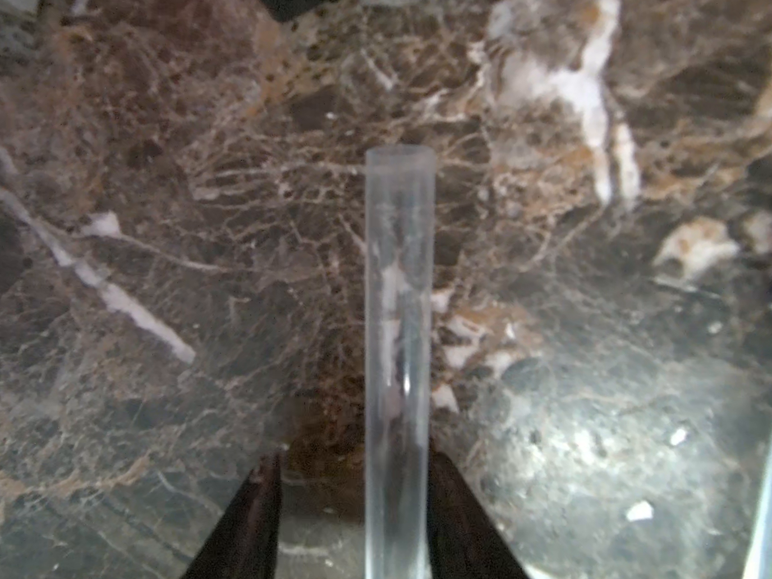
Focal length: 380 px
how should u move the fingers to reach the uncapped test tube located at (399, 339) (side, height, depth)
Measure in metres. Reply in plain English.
0.013 m to the right, 0.030 m up and 0.011 m forward, gripper frame.

